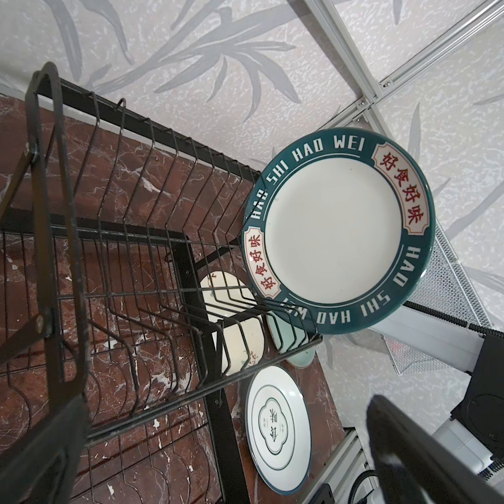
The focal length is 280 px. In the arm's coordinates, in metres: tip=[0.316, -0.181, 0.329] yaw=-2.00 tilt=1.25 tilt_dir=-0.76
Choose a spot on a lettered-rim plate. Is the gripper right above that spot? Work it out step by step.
Lettered-rim plate: at (335, 231)
Going straight down, the gripper lands at: (125, 431)
Offset right in the image: about 0.172 m
Offset up in the image: about 0.180 m
Image right, in the arm's axes = (cos(yaw), sin(yaw)) = (cos(-2.00), sin(-2.00)) = (-0.416, -0.909)
Image up, in the arm's axes = (-sin(yaw), cos(yaw)) = (0.909, -0.416)
Move = offset right * image right + offset up * image up = 0.172 * (-0.416, -0.909) + 0.180 * (0.909, -0.416) = (0.092, -0.231) m
New position = tip + move = (0.316, -0.181) + (0.092, -0.231) = (0.408, -0.412) m
Length of the move = sqrt(0.092^2 + (-0.231)^2) = 0.249 m
Lined up (within 0.02 m)? 0.249 >= 0.02, so no
